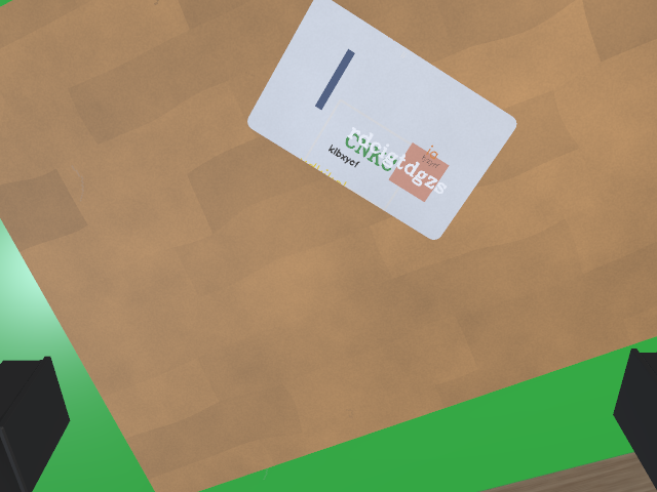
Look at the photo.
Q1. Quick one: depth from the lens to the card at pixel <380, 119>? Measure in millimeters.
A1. Roughly 218 mm from the viewpoint.

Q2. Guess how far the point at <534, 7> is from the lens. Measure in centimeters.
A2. Maybe 20.6 cm.

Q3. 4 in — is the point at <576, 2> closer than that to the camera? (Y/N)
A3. N

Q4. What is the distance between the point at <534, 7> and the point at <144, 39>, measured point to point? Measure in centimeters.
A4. About 14.0 cm.

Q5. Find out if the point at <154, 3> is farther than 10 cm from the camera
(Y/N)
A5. Y

